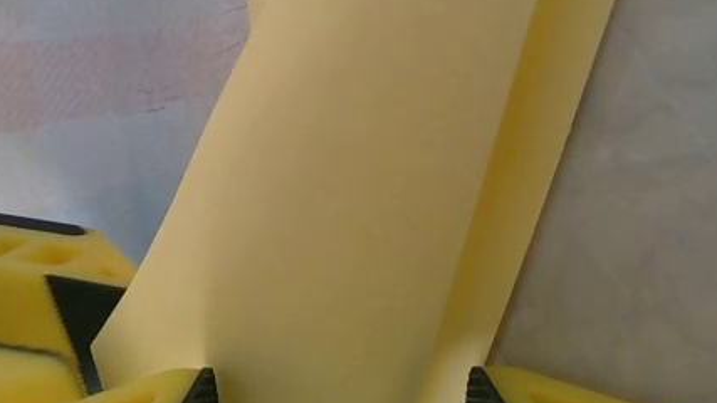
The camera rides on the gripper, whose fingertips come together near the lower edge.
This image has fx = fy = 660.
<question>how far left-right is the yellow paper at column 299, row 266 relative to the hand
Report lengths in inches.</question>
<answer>left: 0.2 inches</answer>
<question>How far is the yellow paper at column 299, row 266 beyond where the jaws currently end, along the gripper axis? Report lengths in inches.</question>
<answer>0.3 inches</answer>
